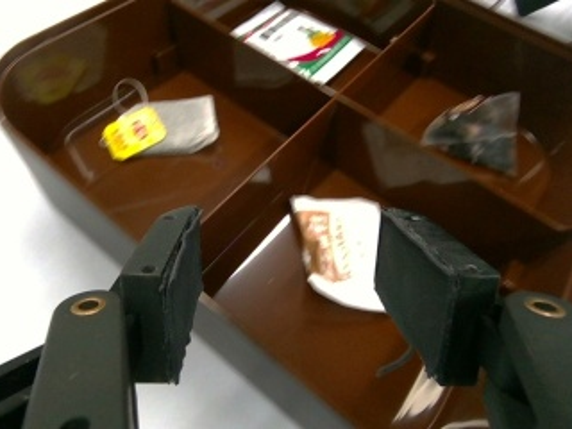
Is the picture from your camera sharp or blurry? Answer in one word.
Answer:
Blurry
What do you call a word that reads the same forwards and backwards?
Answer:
A word that reads the same in both directions is called a palindrome.
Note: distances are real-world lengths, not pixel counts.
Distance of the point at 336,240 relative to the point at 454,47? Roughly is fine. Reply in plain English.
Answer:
Looks like 7 in.
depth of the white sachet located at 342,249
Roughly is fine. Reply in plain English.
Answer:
Approximately 8 in.
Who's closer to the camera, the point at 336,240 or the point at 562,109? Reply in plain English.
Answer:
The point at 336,240 is in front.
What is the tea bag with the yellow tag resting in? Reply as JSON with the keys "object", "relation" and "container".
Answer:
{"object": "tea bag with a yellow tag", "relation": "in", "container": "compartment of a brown box"}
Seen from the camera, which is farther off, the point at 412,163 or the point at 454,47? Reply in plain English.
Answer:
The point at 454,47 sits farther back.
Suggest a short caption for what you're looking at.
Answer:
Gripper reaching into a divided box
